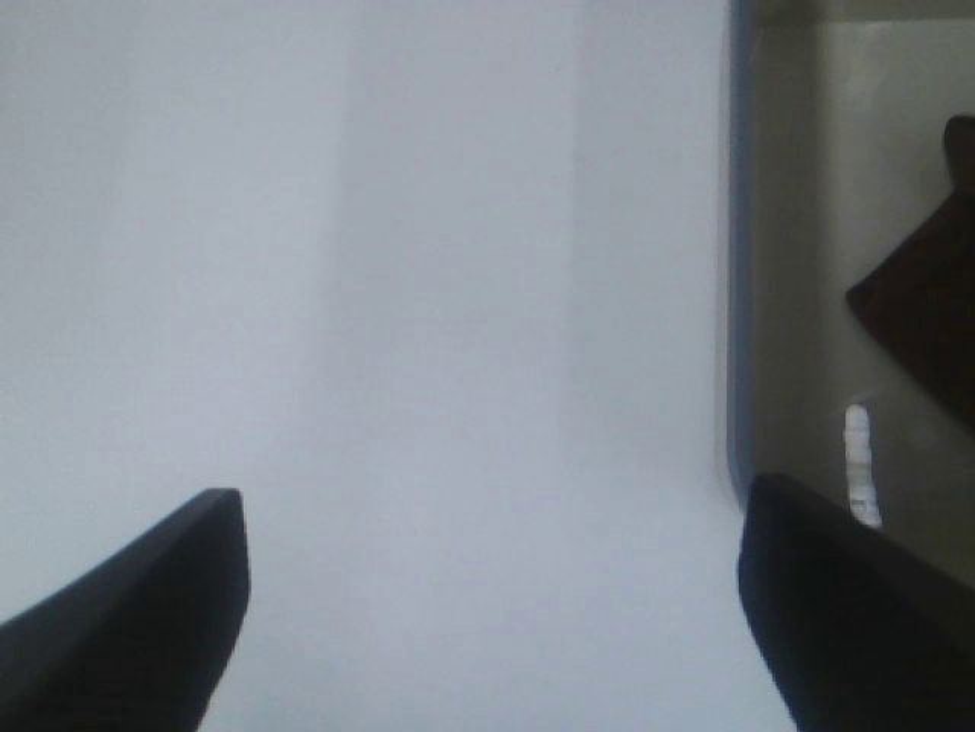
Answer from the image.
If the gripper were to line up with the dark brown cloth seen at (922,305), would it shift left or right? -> Right
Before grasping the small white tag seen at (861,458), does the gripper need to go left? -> No
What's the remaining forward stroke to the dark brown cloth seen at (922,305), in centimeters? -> Approximately 31.3 centimeters
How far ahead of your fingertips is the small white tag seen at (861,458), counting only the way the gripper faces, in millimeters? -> Approximately 273 millimeters
